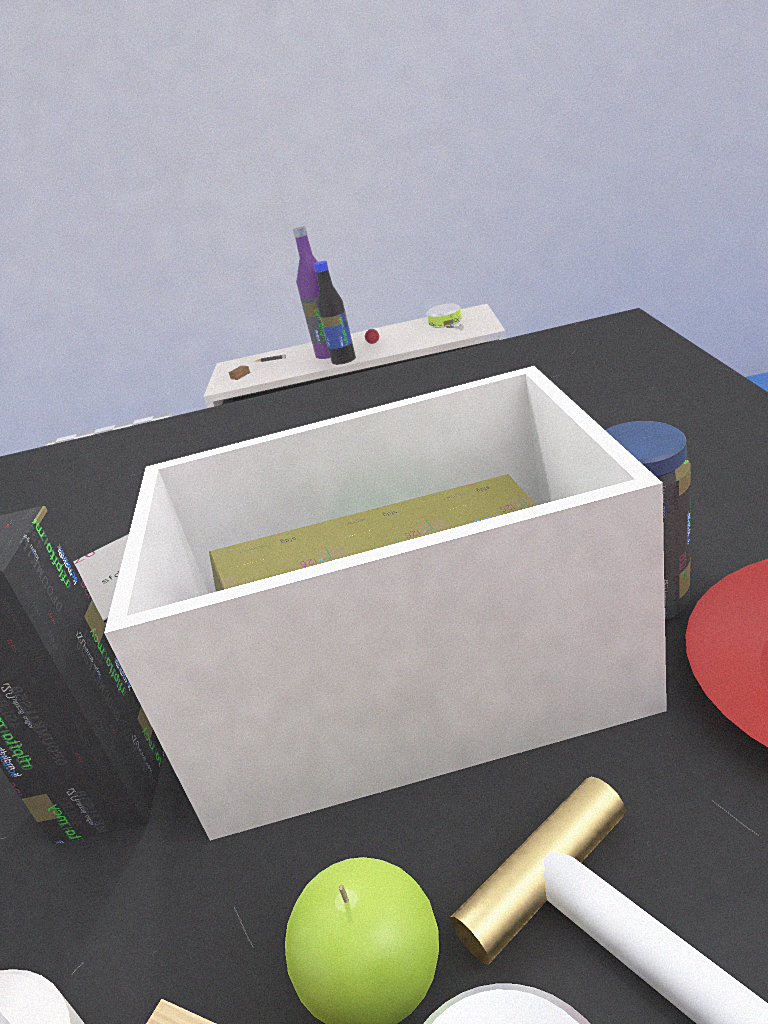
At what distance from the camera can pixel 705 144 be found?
2498 millimetres

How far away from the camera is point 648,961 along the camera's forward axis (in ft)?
1.112

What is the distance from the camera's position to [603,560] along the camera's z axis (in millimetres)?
415

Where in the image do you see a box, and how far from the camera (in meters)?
(66, 694), 0.428 meters

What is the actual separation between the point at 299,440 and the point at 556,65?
2.329 metres

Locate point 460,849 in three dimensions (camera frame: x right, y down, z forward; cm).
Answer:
(4.4, 19.2, 42.9)

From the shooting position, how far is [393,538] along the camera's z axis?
0.488m

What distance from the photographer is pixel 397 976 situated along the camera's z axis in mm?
328

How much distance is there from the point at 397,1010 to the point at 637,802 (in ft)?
0.589

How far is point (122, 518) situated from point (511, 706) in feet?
1.901

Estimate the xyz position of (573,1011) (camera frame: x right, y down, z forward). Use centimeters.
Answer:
(6.3, 16.7, 25.1)

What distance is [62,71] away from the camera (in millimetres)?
2287

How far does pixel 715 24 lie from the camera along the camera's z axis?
232.8cm

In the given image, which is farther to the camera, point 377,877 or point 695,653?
point 695,653

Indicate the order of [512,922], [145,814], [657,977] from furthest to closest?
1. [145,814]
2. [512,922]
3. [657,977]

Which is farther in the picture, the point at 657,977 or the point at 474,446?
the point at 474,446

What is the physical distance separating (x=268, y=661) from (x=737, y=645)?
0.315 meters

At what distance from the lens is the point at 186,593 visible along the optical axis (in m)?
0.533
